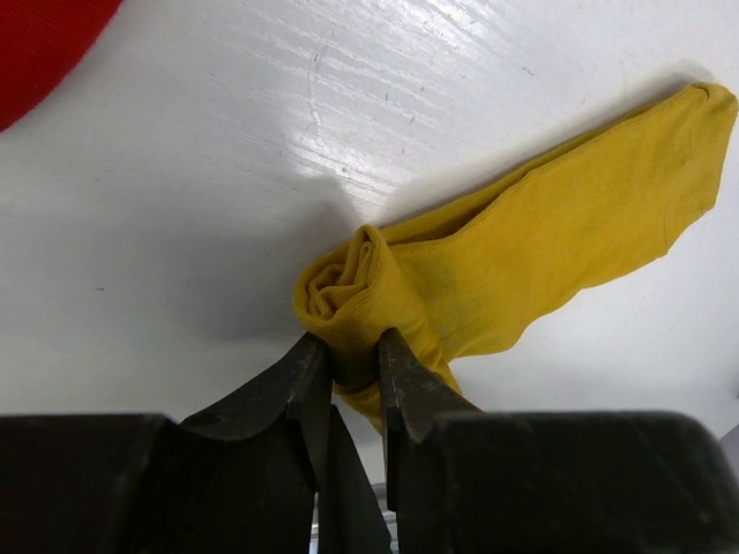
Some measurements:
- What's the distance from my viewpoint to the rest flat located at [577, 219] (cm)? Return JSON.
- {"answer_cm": 17.5}
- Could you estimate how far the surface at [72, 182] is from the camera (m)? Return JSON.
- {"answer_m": 0.102}
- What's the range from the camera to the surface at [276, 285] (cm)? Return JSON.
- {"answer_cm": 14.3}
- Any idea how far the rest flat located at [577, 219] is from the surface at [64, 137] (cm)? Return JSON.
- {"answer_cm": 16.6}
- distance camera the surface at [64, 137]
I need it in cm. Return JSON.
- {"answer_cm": 9.6}
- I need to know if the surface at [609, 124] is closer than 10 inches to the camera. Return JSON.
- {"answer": true}
